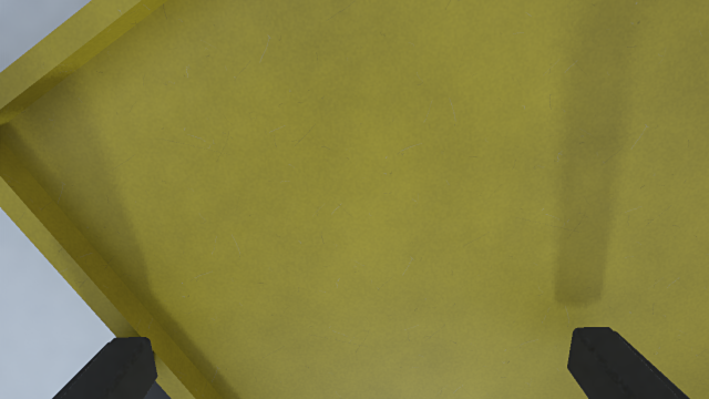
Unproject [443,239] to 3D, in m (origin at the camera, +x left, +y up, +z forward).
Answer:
(-0.022, -0.010, 0.104)

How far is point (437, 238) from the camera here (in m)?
0.104

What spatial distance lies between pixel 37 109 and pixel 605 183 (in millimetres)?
135

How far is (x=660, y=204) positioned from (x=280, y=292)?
97 millimetres

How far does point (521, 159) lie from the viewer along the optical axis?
0.098m

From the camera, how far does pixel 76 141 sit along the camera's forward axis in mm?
99

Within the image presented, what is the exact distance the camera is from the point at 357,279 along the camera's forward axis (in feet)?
0.352

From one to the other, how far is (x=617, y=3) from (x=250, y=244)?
9.9 centimetres

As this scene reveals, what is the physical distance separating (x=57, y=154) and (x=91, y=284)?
32 millimetres

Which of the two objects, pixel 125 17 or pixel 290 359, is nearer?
pixel 125 17

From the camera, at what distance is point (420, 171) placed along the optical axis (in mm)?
99

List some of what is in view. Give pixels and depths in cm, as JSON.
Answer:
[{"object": "tray", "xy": [372, 188], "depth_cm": 10.1}]

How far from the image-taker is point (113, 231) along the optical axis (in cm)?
10.5

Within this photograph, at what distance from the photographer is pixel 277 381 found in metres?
0.116

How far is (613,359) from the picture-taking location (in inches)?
3.52

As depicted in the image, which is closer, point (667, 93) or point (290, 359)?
point (667, 93)

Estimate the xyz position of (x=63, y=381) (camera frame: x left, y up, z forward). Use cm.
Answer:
(8.7, -5.4, 12.3)
